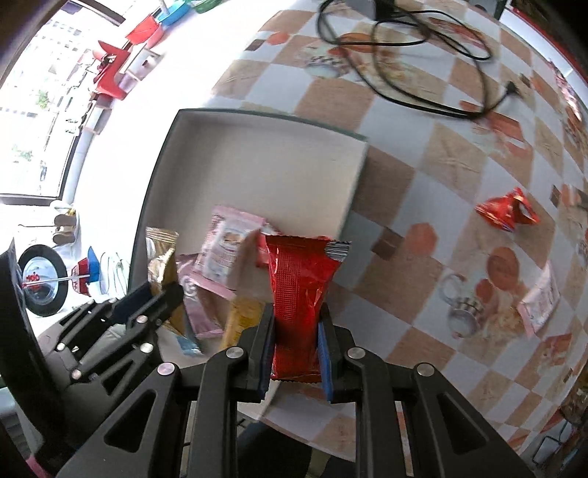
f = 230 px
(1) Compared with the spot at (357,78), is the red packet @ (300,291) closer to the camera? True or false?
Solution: true
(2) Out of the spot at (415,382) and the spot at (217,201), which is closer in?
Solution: the spot at (415,382)
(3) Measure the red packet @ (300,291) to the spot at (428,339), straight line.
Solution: about 0.159 m
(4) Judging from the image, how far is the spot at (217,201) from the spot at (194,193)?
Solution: about 0.032 m
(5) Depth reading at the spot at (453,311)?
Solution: about 0.169 m
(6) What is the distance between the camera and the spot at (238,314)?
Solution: about 0.199 m
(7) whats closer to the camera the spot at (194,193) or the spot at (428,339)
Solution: the spot at (428,339)
